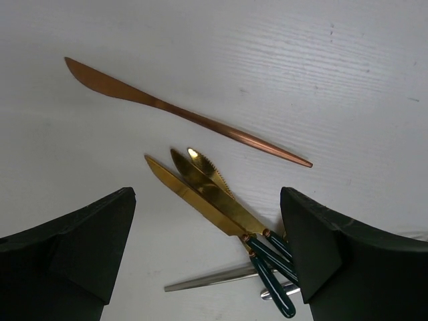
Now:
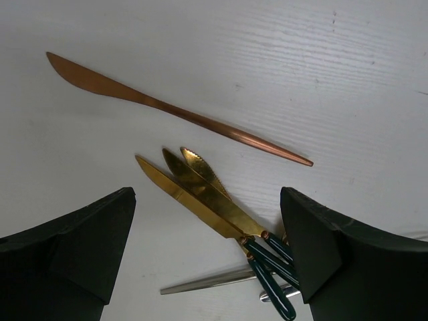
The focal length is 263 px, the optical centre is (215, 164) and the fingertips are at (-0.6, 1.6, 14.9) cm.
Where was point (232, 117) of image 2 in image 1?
[236, 120]
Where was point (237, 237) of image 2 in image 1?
[239, 235]
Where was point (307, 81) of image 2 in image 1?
[307, 87]
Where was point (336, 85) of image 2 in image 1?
[334, 91]
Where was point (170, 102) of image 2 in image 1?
[178, 105]
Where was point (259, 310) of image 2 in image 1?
[259, 308]
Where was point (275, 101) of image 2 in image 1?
[277, 105]
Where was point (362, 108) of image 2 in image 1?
[359, 113]
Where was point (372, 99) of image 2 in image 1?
[367, 105]
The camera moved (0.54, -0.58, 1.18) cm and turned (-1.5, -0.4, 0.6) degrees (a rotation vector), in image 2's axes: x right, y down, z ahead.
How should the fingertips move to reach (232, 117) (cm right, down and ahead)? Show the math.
Same point in image 1: (236, 120)
Lens distortion: small
Corrected for the turn = (236, 120) rotated by (1.5, 0.4, -0.6) degrees = (237, 113)
Shift in x = 237 - 232 = 5 px, too small to triangulate
Depth ≈ 20.3 cm
Right of the camera = (x - centre x) × depth / focal length = (232 - 215) × 20.3 / 263 = 1.3 cm
Down from the camera = (y - centre y) × depth / focal length = (117 - 164) × 20.3 / 263 = -3.6 cm
From the fingertips = (right, down, depth) - fingertips = (1.3, -3.6, 20.3) - (-0.6, 1.6, 14.9) = (1.9, -5.2, 5.4) cm
Would the fingertips close on that exact spot? no
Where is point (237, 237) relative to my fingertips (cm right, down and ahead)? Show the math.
Same point in image 1: (239, 235)
Lens distortion: small
Corrected for the turn = (239, 235) rotated by (1.5, 0.4, -0.6) degrees = (241, 227)
Shift in y = 227 - 237 = -10 px
Pixels from centre = 227 - 164 = 63 px
Depth = (focal length × move down - pixels from centre × move ahead) / shift = (263 × (-0.58) - 63 × 1.18) / (-10) = (-152.54 - 74.34) / (-10) = -226.88 / (-10) = 22.7 cm
Right of the camera = (x - centre x) × depth / focal length = (237 - 215) × 22.7 / 263 = 1.9 cm
Down from the camera = (y - centre y) × depth / focal length = (237 - 164) × 22.7 / 263 = 6.3 cm
From the fingertips = (right, down, depth) - fingertips = (1.9, 6.3, 22.7) - (-0.6, 1.6, 14.9) = (2.5, 4.7, 7.8) cm
Would the fingertips close on that exact spot? no
